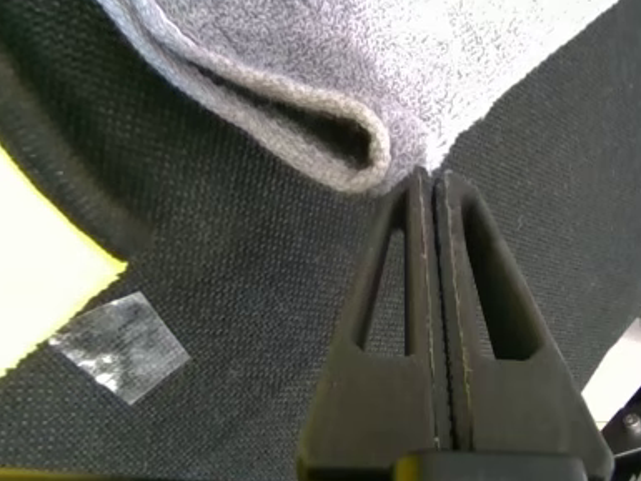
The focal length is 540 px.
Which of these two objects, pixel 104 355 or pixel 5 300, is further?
pixel 104 355

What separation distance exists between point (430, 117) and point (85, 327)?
106mm

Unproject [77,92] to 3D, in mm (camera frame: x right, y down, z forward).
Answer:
(-48, -30, 110)

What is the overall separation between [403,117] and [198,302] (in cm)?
7.6

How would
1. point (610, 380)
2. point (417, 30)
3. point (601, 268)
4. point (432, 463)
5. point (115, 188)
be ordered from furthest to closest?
point (610, 380), point (601, 268), point (417, 30), point (115, 188), point (432, 463)

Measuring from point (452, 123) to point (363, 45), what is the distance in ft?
0.12

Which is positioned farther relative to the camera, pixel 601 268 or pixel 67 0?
pixel 601 268

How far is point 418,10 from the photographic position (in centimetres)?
14.6

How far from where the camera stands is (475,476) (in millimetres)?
60

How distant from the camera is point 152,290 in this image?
127 mm

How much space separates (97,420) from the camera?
12.6 centimetres

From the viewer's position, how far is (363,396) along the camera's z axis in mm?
76

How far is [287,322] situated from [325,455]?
0.08 m

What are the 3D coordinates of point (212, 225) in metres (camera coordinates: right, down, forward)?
(-0.026, -0.004, 0.132)

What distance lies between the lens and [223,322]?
0.456 feet

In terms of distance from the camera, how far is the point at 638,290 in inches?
10.26

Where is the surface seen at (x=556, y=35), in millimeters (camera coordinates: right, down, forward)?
(80, -70, 176)

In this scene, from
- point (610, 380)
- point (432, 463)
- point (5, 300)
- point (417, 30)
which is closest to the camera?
point (432, 463)

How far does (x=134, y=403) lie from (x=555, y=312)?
0.17 meters

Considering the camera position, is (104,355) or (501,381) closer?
(501,381)

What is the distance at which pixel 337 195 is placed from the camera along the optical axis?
0.495ft

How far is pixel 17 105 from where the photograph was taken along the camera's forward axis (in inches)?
3.76

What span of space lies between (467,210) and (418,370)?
4.2 cm
